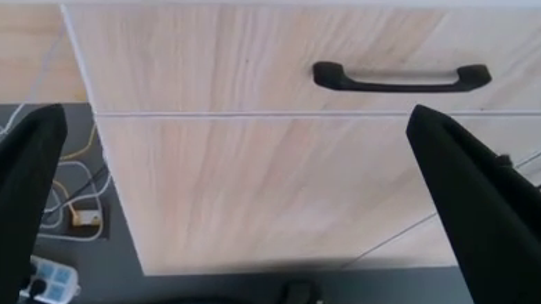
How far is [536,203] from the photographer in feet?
0.34

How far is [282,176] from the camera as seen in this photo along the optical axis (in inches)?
18.71

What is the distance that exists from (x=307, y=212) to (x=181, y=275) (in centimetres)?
44.9

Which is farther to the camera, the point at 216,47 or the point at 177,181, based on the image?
the point at 177,181

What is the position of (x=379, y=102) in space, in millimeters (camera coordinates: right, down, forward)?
(80, -37, 359)

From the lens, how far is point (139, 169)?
1.379ft

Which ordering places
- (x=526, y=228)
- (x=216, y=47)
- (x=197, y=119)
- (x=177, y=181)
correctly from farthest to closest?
(x=177, y=181) → (x=197, y=119) → (x=216, y=47) → (x=526, y=228)

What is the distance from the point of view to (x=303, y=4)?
0.25 meters

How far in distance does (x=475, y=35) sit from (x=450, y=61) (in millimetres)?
27

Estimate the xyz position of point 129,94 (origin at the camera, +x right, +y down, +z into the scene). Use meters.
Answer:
(-0.097, -0.039, 0.306)

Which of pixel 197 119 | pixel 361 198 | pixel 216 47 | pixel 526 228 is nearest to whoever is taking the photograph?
pixel 526 228

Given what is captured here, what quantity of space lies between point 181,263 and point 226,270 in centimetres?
13.6

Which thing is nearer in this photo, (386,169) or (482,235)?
(482,235)

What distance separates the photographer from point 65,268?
2.906 ft

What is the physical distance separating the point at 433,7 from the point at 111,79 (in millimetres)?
196

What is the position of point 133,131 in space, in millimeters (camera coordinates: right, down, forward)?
(-108, -16, 354)

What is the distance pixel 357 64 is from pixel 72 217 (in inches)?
31.64

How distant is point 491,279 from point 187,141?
11.88 inches

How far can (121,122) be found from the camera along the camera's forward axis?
338 mm

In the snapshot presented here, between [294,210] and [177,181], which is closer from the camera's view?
[177,181]

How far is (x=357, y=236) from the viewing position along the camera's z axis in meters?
0.75

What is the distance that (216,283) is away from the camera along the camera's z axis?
3.116 feet

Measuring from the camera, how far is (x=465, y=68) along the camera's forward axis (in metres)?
0.33
